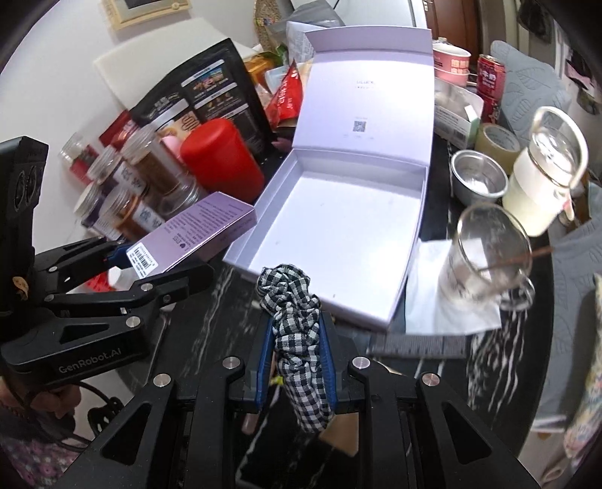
Q: Give a pixel on a metal bowl, and its distance along the optical axis in cm. Write 'n/a' for anything that's not in the picture.
A: column 478, row 181, 27.3 cm
Q: Give the pixel coordinates of a purple carton. Write 'n/a' for anything that's not in the picture.
A: column 196, row 233
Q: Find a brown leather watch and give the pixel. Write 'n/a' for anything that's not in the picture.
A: n/a
Q: Is a black-and-white checked scrunchie visible?
A: yes
